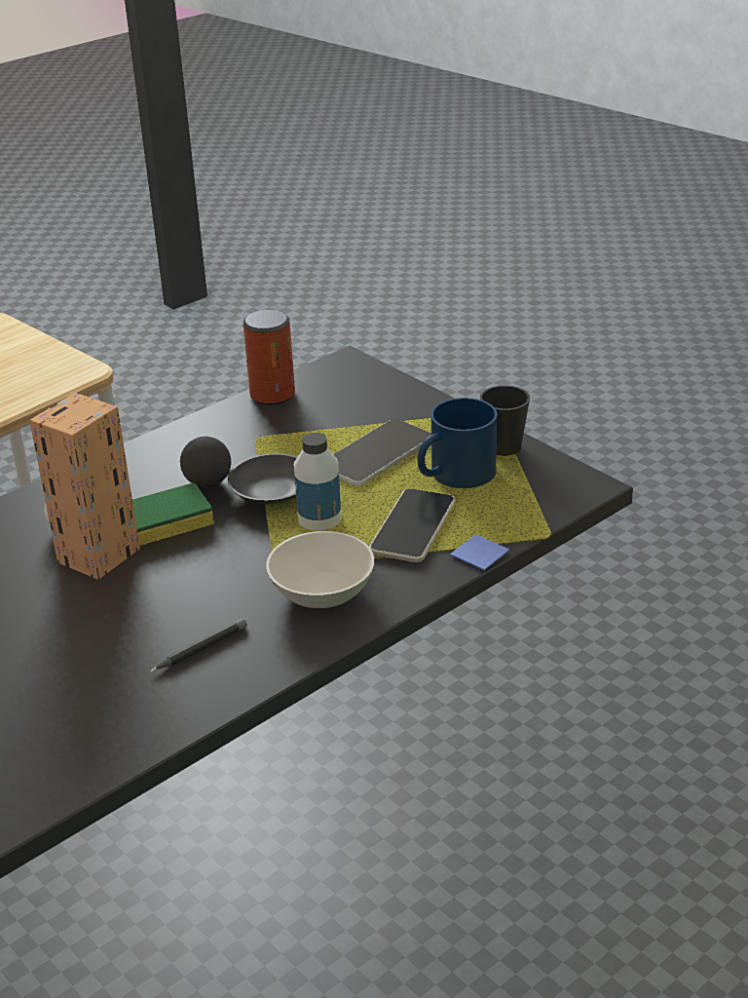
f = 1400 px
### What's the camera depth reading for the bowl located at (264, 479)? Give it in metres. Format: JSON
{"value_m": 1.83}

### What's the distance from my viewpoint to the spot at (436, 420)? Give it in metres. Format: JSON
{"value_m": 1.82}

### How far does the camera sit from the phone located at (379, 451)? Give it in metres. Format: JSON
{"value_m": 1.87}

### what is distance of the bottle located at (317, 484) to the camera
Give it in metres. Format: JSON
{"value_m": 1.70}

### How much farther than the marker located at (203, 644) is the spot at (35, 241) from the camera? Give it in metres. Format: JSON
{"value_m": 2.86}

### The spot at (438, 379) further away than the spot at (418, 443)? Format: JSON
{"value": true}

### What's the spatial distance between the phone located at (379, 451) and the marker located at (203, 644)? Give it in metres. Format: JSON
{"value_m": 0.44}

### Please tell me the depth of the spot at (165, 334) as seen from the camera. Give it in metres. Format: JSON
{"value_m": 3.82}

